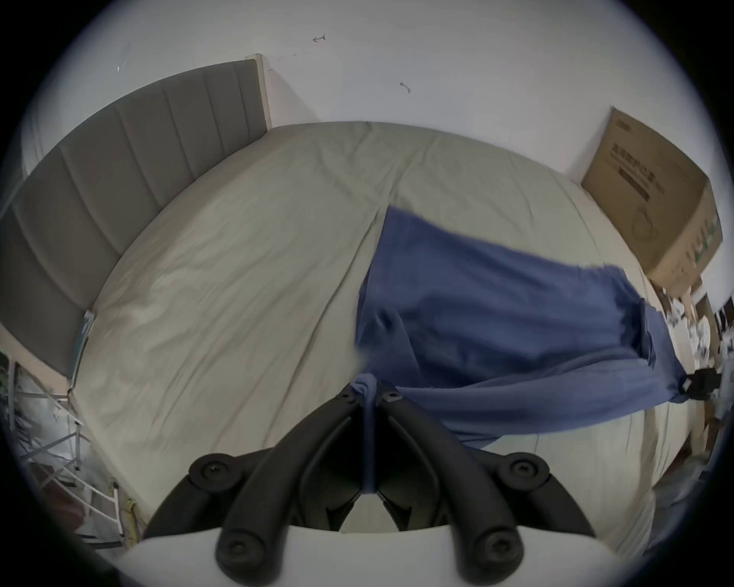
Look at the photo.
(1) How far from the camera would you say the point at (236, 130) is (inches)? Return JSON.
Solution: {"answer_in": 20.7}
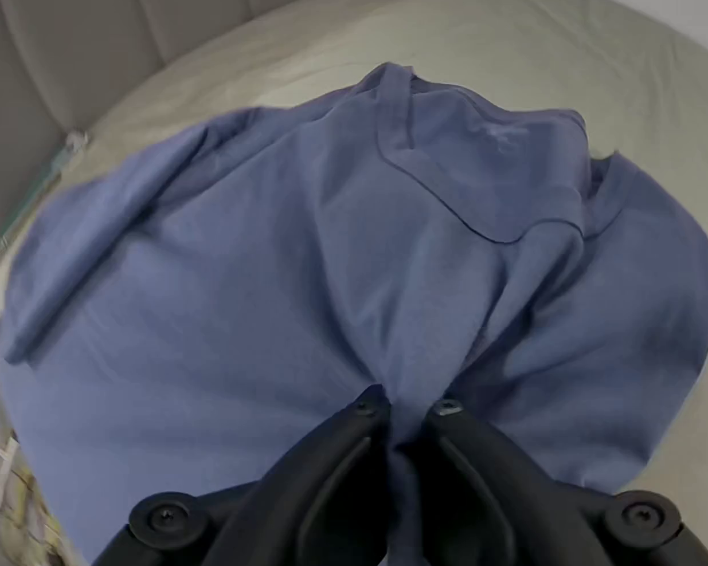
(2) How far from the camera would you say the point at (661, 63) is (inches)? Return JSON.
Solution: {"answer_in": 8.9}
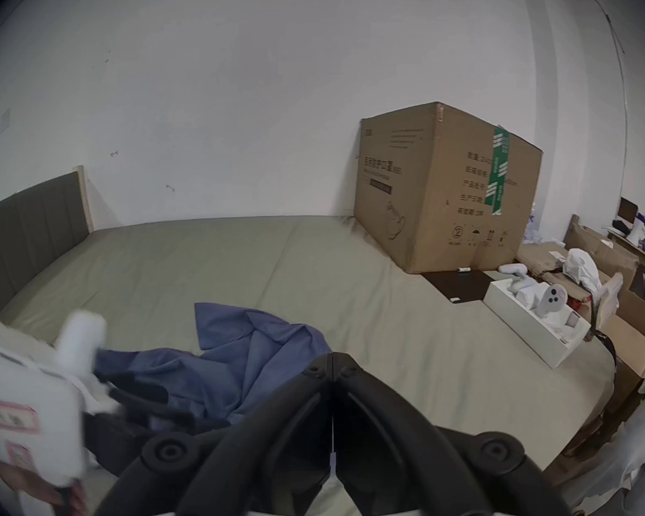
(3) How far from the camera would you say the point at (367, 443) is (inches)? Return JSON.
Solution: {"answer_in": 2.5}
